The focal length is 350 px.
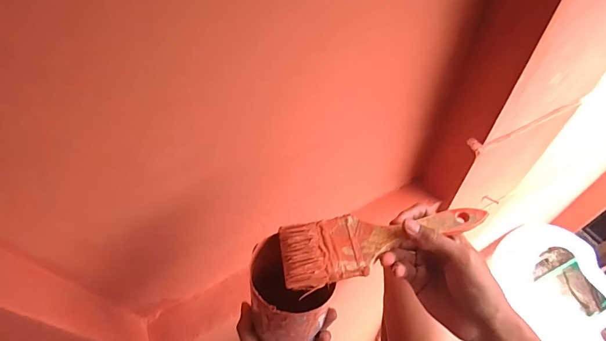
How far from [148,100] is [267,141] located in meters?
0.210

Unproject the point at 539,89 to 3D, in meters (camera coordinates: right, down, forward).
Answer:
(0.357, -0.123, 0.529)

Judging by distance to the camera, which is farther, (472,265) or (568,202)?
(568,202)

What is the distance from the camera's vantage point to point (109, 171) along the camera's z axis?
482mm

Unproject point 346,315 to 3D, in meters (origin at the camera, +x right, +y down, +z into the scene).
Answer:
(0.258, 0.851, 2.059)

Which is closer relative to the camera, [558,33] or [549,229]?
[558,33]

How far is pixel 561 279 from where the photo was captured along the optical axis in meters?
2.050

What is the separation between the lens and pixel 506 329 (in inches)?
12.04

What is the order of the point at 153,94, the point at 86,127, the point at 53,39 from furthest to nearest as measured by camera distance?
the point at 153,94 > the point at 86,127 > the point at 53,39

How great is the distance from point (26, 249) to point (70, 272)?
0.248ft

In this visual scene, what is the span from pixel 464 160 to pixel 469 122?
8.4cm

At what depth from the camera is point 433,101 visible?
0.584 metres

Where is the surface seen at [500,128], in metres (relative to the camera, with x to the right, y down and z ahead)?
(0.312, -0.067, 0.555)

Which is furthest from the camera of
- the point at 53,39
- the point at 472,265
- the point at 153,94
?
the point at 153,94

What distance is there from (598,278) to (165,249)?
177.7cm

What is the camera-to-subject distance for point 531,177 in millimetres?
1940

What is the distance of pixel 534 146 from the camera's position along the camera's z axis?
0.713m

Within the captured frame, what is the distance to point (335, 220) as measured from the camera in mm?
355

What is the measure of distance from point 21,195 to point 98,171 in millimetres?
96

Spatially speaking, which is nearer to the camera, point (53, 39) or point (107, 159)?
point (53, 39)

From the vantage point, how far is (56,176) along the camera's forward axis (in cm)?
42.0

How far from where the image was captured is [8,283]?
14.67 inches

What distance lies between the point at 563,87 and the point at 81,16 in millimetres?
703
